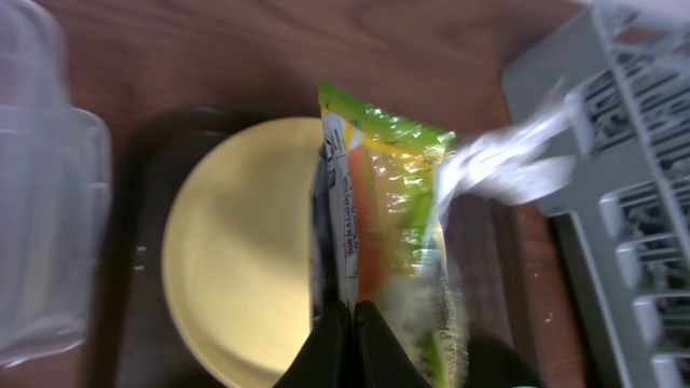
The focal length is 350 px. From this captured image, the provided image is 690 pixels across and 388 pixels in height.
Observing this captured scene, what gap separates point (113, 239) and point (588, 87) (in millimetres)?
372

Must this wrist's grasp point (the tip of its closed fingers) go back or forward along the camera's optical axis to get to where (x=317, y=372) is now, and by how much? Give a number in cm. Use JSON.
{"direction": "back", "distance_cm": 3.7}

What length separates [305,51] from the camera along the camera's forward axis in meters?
0.30

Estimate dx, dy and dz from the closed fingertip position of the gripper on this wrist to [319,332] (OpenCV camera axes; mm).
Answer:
(-5, -5, -23)

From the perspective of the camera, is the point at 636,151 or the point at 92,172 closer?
the point at 92,172

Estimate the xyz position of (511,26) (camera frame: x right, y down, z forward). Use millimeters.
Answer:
(193, -199, 411)

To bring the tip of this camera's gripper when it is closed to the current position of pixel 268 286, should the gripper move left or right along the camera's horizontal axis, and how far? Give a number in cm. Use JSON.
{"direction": "left", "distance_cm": 5.0}

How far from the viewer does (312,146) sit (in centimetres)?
25.9

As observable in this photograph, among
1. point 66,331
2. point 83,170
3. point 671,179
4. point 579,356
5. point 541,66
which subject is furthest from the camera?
point 541,66

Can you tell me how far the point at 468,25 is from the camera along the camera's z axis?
1.258ft

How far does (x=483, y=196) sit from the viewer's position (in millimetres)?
315

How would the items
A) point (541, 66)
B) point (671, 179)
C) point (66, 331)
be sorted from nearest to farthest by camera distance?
point (66, 331), point (671, 179), point (541, 66)

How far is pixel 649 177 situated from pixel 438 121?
165 millimetres

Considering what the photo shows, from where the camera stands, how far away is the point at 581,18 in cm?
30.1

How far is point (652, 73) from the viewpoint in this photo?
27.2cm

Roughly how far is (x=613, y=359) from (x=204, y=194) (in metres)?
0.33

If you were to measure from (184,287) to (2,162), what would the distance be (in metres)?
0.13

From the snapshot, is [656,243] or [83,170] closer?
[83,170]

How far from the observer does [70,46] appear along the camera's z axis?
0.757 ft

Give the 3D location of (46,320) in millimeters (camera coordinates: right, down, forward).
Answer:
(-157, 66, 181)

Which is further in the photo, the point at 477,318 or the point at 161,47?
the point at 477,318

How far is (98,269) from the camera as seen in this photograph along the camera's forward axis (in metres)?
0.19

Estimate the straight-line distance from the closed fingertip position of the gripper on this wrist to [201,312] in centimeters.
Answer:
13.9

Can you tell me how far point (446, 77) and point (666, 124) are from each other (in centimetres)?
17.6

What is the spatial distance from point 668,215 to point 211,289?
31.5 cm

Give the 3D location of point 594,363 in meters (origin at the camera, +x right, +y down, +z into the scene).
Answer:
(0.212, 0.145, 0.298)

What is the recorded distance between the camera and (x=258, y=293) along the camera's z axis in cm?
22.2
